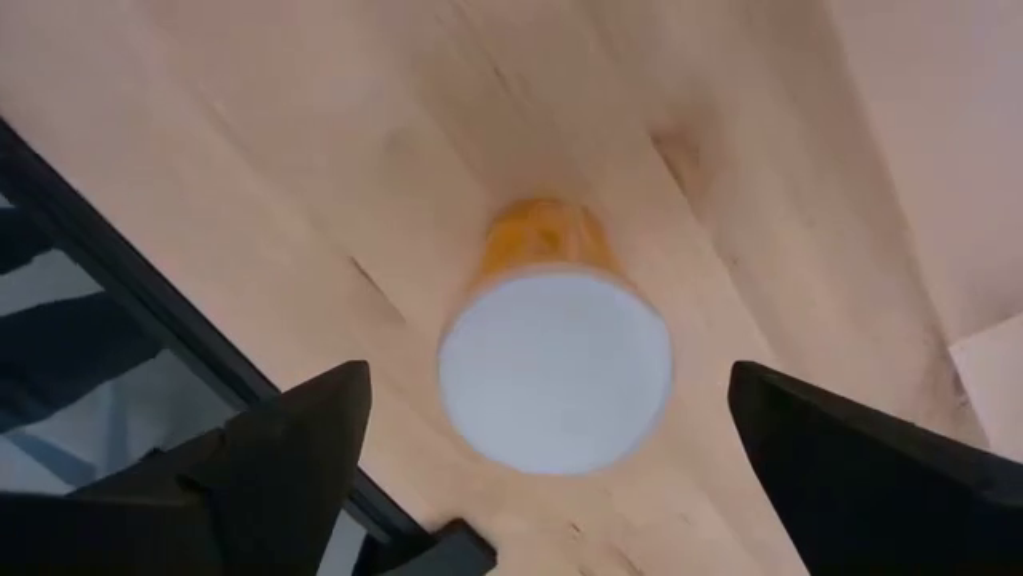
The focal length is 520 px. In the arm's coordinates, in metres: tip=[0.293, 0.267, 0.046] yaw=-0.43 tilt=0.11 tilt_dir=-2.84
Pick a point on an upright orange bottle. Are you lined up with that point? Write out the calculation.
Upright orange bottle: at (550, 360)
Where the gripper would land: (557, 378)
Error right in the picture ≈ -0.002 m
Error up in the picture ≈ 0.012 m
Picture right, in the arm's axes = (cos(yaw), sin(yaw)) = (cos(-0.43), sin(-0.43)) = (0.909, -0.417)
Picture up, in the arm's axes = (-sin(yaw), cos(yaw)) = (0.417, 0.909)
Move = error right * picture right + error up * picture up = -0.002 * (0.909, -0.417) + 0.012 * (0.417, 0.909) = (0.003, 0.012) m
New position = tip + move = (0.293, 0.267) + (0.003, 0.012) = (0.296, 0.279) m
Length of the move = sqrt(0.003^2 + 0.012^2) = 0.012 m
Lined up (within 0.02 m)? 0.012 < 0.02, so yes
